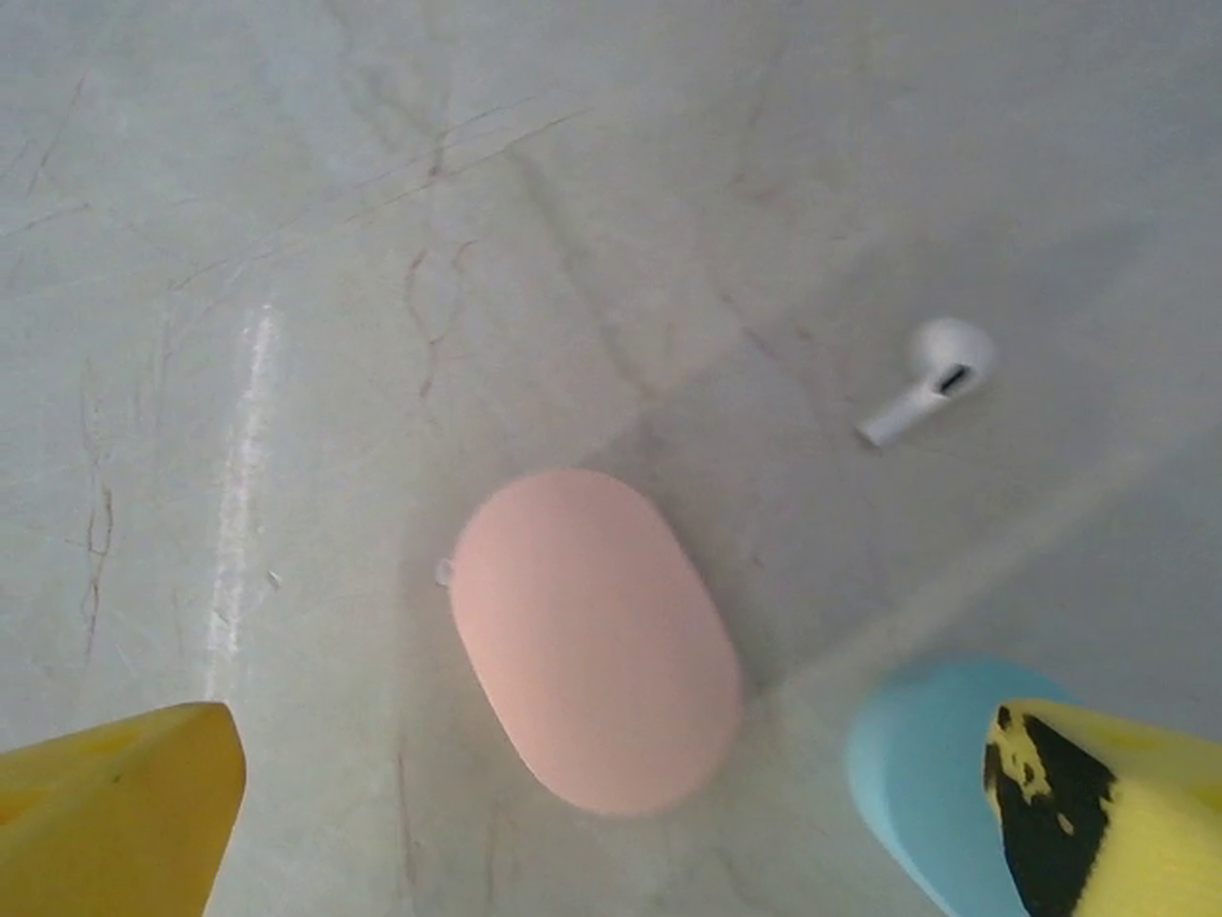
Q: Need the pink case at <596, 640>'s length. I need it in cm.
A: 7.0 cm
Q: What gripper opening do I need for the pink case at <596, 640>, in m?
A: 0.048 m
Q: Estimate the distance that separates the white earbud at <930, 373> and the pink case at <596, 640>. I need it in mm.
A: 86 mm
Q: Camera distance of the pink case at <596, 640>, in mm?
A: 148 mm
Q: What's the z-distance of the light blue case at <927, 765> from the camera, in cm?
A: 12.1 cm
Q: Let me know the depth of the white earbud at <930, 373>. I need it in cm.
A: 15.1 cm
